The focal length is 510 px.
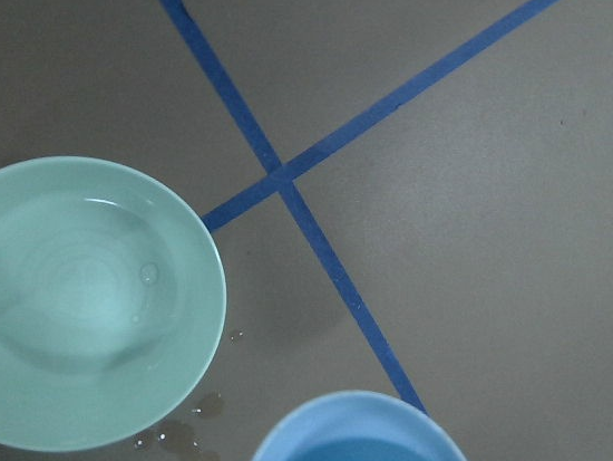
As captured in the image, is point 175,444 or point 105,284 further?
point 175,444

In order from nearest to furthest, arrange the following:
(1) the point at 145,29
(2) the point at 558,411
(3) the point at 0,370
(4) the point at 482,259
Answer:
1. (3) the point at 0,370
2. (1) the point at 145,29
3. (4) the point at 482,259
4. (2) the point at 558,411

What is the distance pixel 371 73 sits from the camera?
28.7cm

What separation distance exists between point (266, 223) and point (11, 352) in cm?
13.2

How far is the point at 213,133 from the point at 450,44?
0.496 ft

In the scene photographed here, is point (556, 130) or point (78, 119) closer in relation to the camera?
point (78, 119)

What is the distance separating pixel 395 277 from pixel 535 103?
0.145m

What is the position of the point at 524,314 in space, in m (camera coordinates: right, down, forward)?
(0.143, 0.055, 0.335)

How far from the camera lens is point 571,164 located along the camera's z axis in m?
0.339

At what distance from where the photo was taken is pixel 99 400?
0.227m

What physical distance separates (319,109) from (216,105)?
55 mm

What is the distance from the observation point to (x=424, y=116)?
300 mm

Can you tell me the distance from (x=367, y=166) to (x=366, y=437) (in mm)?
153

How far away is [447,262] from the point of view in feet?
1.025

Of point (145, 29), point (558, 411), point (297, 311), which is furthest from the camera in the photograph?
point (558, 411)

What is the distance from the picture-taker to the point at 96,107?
24.1cm

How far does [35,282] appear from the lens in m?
0.233

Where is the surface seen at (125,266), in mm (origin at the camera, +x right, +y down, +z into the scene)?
(-86, 17, 246)

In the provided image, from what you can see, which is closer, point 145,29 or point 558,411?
point 145,29

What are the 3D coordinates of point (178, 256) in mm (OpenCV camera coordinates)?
(-60, 12, 244)

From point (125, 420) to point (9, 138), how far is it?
5.25 inches

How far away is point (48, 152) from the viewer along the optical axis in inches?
9.25

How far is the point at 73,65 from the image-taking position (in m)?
0.237
